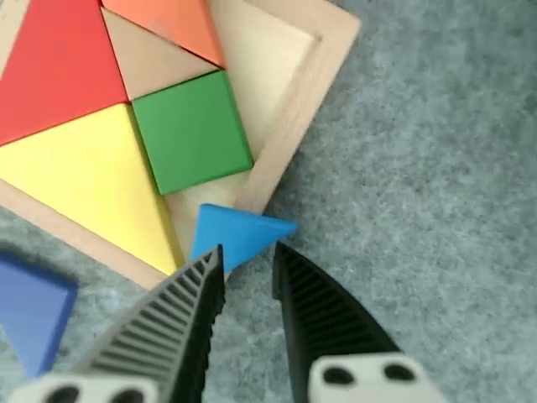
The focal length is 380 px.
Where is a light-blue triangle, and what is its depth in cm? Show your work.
Position in the image: (236, 231)
Endpoints: (238, 266), (248, 211)
Size in the image = √((248 − 238)² + (266 − 211)²) = 56 px
Actual size ≈ 1.9 cm
Depth = focal length × actual size / size in the image = 380 × 1.9 / 56 = 12.9 cm
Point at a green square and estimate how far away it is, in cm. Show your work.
Position in the image: (191, 129)
Endpoints: (177, 85), (207, 180)
Size in the image = √((207 − 177)² + (180 − 85)²) = 100 px
Actual size ≈ 3.4 cm
Depth = focal length × actual size / size in the image = 380 × 3.4 / 100 = 12.9 cm
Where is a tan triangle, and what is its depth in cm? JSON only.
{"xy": [155, 63], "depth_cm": 13.3}
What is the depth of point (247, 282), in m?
0.146
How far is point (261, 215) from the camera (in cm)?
14.1
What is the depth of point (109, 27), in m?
0.133
